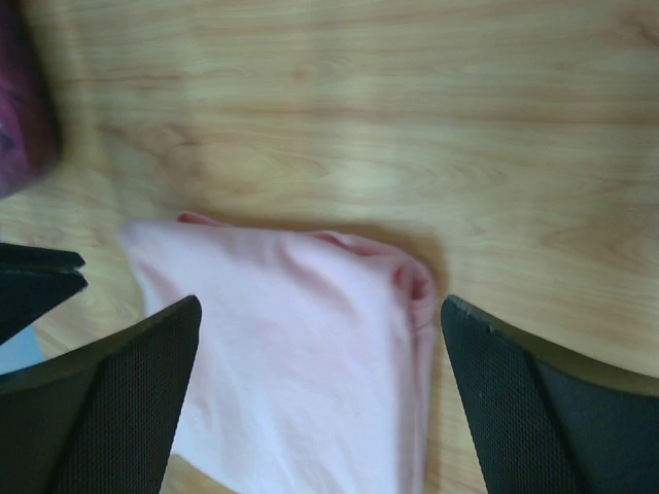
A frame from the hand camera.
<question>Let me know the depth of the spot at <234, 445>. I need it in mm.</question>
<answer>320mm or so.</answer>
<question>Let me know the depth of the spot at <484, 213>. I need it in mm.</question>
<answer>187mm or so.</answer>
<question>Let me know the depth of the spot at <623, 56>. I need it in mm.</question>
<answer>142mm or so.</answer>
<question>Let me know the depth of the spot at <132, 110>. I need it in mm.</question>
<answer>304mm or so.</answer>
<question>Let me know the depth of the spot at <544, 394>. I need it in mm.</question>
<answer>80mm or so.</answer>
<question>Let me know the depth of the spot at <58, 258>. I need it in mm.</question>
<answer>290mm or so.</answer>
